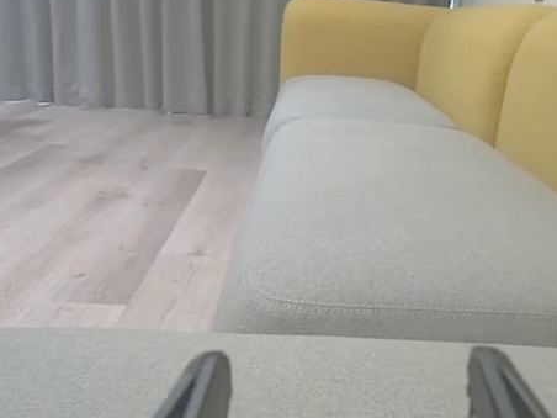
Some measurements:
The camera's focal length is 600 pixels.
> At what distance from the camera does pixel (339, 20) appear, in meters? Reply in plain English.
From the viewpoint of this photo, pixel (339, 20) is 2.825 m away.
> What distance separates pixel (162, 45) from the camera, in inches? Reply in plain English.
Measured from the camera, pixel (162, 45) is 147.8 in away.
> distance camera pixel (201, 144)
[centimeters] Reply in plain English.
From the lens, pixel (201, 144) is about 299.6 cm away.
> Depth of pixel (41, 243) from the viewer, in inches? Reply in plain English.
Pixel (41, 243) sits 65.1 in from the camera.
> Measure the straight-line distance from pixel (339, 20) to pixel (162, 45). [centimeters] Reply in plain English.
The vector from pixel (339, 20) to pixel (162, 45) has a length of 132.0 cm.
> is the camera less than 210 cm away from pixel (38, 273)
yes
